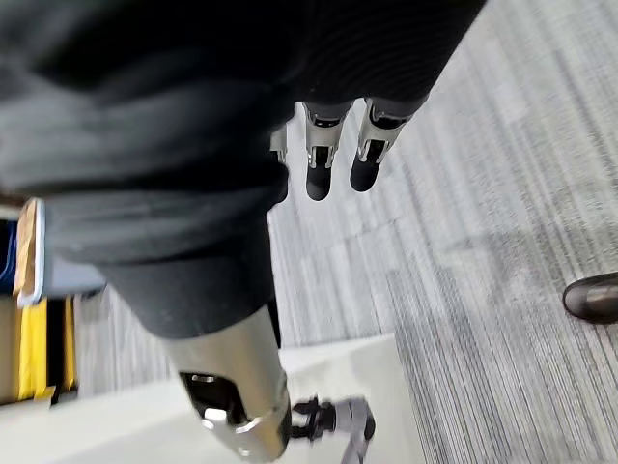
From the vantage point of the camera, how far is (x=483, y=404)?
0.513m

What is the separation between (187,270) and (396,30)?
6.8cm

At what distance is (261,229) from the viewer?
0.067 meters

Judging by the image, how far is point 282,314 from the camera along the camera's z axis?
0.867m

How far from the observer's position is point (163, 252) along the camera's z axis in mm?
57

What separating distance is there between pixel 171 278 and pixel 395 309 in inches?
24.75

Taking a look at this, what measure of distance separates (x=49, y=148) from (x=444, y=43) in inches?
3.35

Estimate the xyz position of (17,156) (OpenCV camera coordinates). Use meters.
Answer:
(-0.046, -0.014, 0.047)

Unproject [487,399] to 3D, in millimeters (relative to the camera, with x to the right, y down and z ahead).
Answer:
(331, 277, 511)

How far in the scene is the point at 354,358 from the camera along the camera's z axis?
1.632 ft

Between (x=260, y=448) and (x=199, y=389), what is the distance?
0.037 meters

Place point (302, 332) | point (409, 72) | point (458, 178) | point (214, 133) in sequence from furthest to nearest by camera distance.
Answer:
point (302, 332), point (458, 178), point (409, 72), point (214, 133)

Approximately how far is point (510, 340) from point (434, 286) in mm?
150

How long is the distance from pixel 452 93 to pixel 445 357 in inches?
20.78

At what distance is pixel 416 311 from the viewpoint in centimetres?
59.9

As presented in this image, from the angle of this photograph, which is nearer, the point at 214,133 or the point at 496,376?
the point at 214,133

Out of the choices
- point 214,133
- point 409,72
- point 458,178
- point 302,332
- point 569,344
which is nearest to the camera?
point 214,133

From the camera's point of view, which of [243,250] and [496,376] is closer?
[243,250]

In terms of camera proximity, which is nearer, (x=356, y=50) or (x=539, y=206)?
(x=356, y=50)

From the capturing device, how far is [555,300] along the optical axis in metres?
0.466

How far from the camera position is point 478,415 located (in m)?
0.516

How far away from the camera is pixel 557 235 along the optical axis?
470mm

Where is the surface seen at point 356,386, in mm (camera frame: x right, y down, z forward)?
(89, 224, 454)
